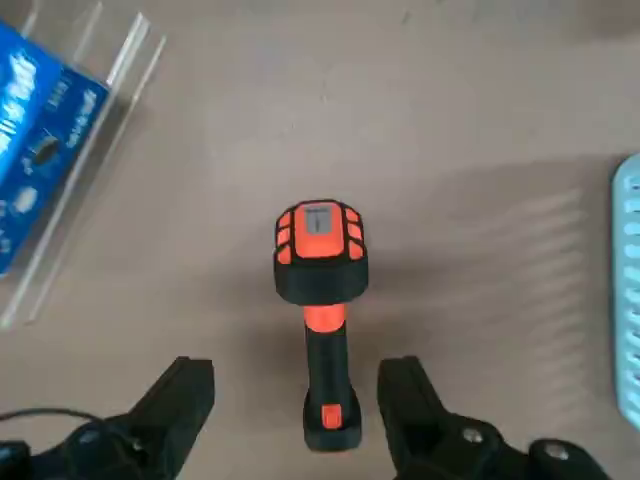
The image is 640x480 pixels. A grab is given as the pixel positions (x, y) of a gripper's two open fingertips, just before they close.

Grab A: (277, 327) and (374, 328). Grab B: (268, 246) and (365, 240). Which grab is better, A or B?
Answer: A

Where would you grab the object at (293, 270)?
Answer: [[291, 329], [359, 327]]

